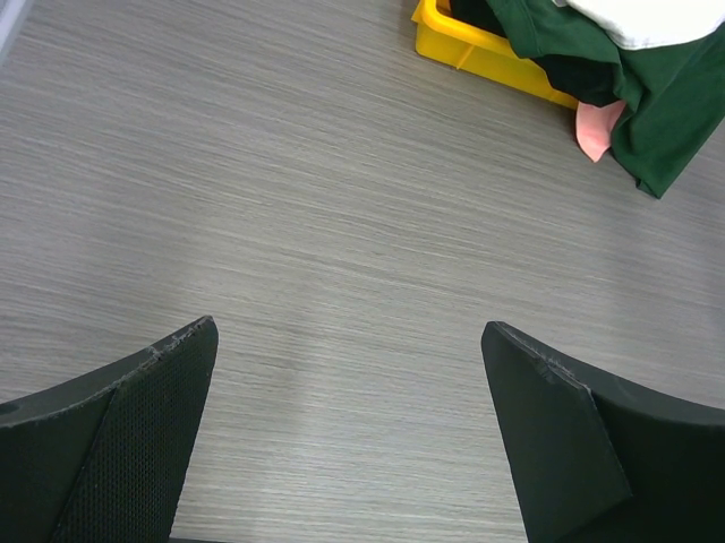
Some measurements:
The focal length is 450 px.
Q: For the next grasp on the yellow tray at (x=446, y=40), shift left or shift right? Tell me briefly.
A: Right.
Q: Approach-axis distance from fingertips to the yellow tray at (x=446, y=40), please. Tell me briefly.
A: 394 millimetres or so.
